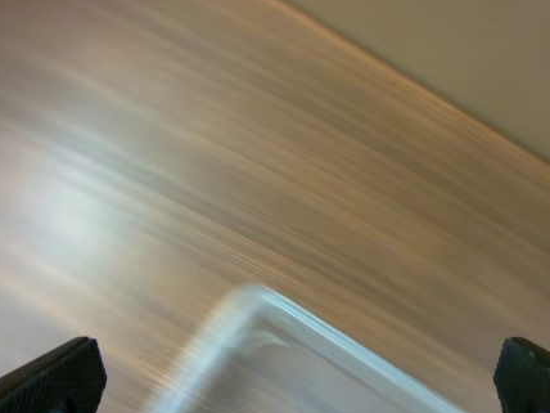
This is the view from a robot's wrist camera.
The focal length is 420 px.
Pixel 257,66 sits 43.2 cm from the camera.
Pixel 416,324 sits 36.9 cm from the camera.
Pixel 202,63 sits 42.6 cm from the camera.
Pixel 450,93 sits 43.3 cm from the camera.
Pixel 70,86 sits 40.5 cm from the camera.
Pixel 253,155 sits 40.2 cm from the camera.
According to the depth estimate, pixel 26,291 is 34.8 cm from the camera.
